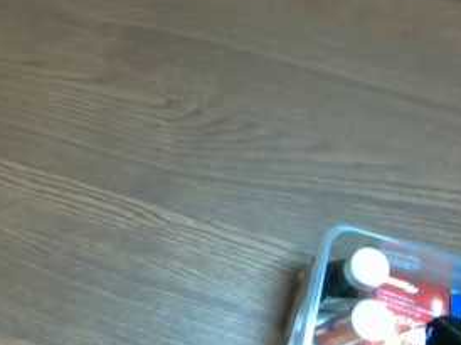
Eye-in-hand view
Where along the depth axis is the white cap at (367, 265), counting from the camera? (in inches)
16.6 in or so.
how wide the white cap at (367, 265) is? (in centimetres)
Looks like 3.1 cm.
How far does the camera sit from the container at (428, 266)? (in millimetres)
Estimated at 466 mm.
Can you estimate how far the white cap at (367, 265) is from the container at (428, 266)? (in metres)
0.084 m or so.
